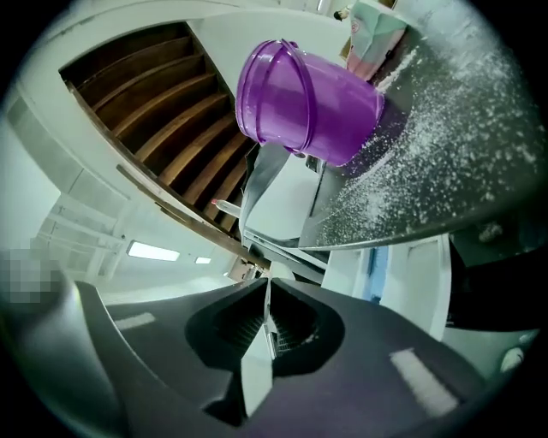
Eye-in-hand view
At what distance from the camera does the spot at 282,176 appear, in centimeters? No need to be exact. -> 44 cm.
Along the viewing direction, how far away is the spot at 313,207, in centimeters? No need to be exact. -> 23 cm.
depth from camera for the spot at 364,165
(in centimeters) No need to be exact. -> 11 cm.
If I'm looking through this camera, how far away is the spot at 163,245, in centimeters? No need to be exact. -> 206 cm.
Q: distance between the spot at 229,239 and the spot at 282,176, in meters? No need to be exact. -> 1.25 m.
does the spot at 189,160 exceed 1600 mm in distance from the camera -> No.
